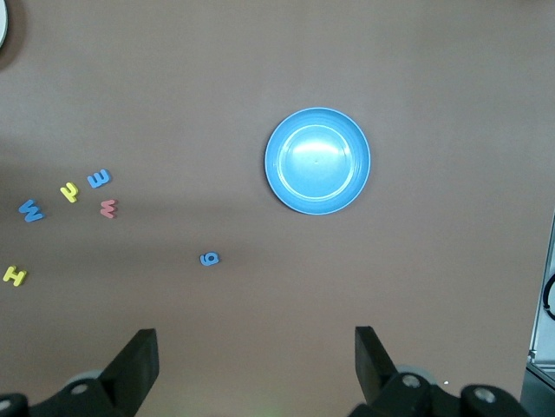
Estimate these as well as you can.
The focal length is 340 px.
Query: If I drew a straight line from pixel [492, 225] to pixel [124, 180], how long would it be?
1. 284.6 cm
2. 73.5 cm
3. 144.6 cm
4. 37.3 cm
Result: 2. 73.5 cm
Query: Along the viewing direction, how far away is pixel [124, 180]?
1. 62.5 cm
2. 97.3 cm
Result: 1. 62.5 cm
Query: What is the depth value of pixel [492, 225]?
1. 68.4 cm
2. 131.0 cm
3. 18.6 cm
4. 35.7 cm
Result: 1. 68.4 cm
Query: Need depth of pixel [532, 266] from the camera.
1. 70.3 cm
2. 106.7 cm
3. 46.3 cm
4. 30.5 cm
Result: 1. 70.3 cm
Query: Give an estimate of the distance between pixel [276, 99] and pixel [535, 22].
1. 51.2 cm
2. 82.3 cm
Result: 1. 51.2 cm
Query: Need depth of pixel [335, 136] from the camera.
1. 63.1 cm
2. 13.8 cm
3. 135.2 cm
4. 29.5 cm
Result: 1. 63.1 cm
